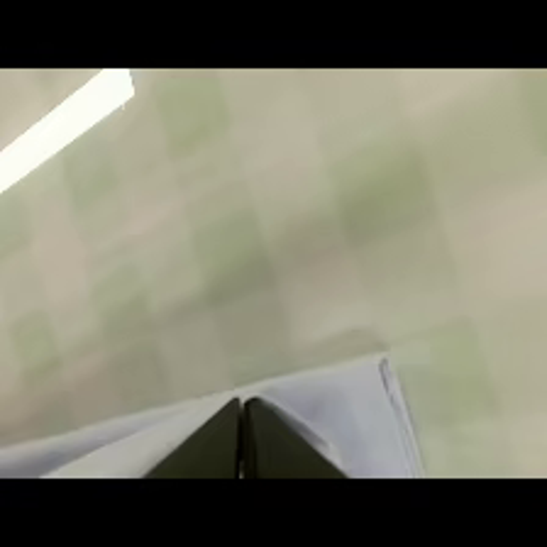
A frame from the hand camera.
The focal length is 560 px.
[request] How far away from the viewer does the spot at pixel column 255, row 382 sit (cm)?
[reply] 27.7 cm
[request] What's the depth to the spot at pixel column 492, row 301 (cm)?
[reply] 21.9 cm
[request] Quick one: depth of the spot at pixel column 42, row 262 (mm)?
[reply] 356 mm
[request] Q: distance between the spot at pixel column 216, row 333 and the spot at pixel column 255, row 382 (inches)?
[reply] 1.3 in
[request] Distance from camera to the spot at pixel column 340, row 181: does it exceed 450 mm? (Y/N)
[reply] N
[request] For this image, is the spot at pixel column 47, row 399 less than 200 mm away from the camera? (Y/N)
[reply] N
